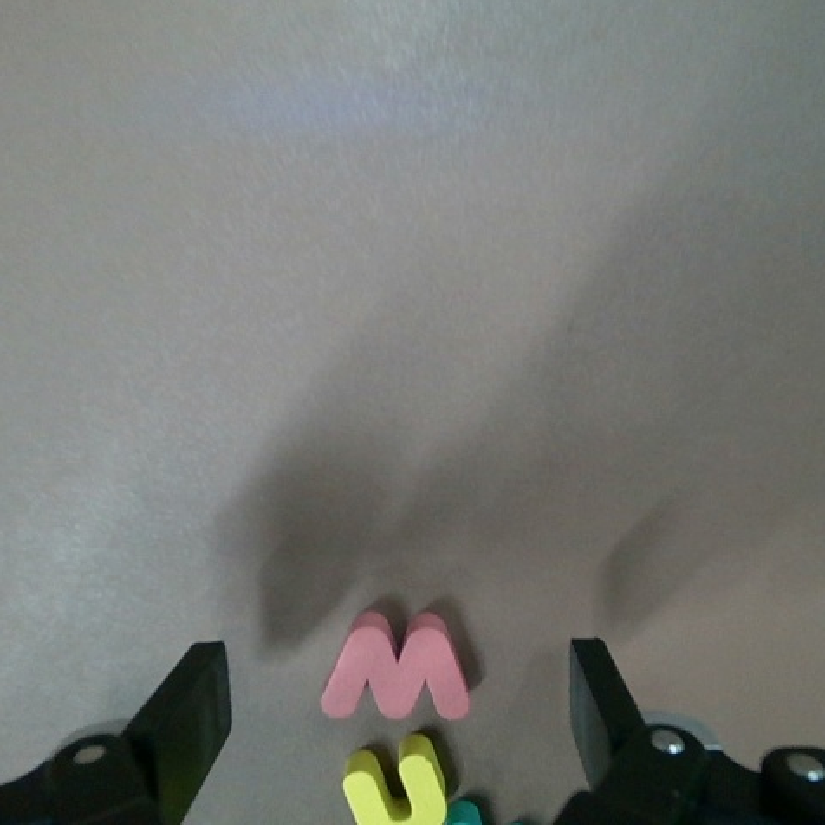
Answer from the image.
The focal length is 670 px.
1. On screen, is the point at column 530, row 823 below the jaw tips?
Yes.
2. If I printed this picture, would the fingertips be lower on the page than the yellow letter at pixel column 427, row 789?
No.
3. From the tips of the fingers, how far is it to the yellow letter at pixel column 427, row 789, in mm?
Looks like 35 millimetres.
